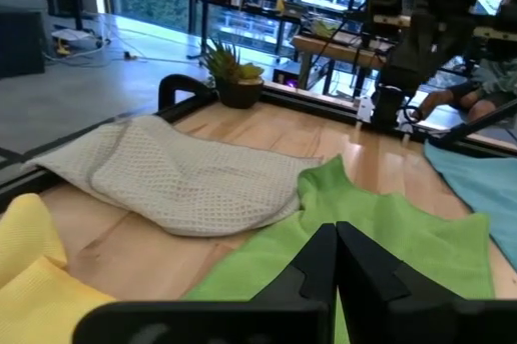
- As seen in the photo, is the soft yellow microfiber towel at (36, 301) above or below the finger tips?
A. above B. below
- B.
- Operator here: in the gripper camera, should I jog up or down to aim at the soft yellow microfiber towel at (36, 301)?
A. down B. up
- A.
